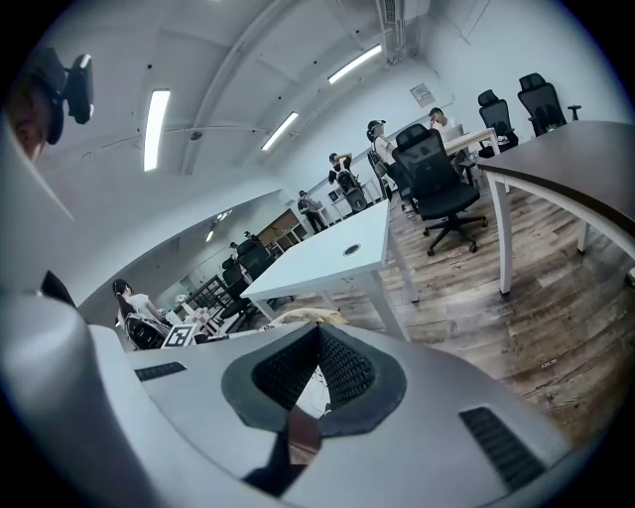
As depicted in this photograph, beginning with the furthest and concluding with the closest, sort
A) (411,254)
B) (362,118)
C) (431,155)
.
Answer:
(362,118) → (411,254) → (431,155)

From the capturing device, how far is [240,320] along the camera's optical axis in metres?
2.465

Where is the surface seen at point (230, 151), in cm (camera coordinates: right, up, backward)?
(-221.0, 242.9, -304.3)

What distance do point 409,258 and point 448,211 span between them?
2.065 ft

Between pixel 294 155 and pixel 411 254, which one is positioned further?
pixel 294 155

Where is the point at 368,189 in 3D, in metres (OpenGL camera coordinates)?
(1.282, 1.552, -3.657)

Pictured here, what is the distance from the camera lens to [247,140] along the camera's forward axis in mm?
3030

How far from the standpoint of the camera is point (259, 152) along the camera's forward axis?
3.770 m

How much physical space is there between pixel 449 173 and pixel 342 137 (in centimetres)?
326.1

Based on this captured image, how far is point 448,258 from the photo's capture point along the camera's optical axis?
1.075 metres

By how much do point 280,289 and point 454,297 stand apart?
111.5 cm

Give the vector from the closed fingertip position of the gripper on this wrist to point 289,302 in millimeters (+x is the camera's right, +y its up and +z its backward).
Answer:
(-452, -765, -2086)

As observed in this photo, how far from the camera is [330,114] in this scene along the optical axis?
3.165m

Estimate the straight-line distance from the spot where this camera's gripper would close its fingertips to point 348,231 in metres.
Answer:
0.632

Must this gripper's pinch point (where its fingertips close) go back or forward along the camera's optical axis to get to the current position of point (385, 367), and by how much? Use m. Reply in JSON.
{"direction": "back", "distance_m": 0.053}

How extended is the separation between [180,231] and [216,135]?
7.020 feet

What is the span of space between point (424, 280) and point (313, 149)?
13.992 ft

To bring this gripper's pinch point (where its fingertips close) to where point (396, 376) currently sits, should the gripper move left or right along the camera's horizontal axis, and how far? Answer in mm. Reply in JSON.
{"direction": "right", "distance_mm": 39}

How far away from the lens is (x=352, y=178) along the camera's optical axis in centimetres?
268.0

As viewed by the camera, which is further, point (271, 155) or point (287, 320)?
point (271, 155)

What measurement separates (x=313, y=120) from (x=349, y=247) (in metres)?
4.548

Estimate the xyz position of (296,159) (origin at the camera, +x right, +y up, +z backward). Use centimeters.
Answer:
(-70.4, 272.0, -415.3)

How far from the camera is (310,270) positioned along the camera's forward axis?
58.1 cm

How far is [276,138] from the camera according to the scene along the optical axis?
3.071 m

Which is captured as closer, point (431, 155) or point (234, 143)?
point (431, 155)

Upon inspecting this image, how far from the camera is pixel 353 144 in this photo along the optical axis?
337.8 cm

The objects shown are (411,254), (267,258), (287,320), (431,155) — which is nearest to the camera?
(287,320)
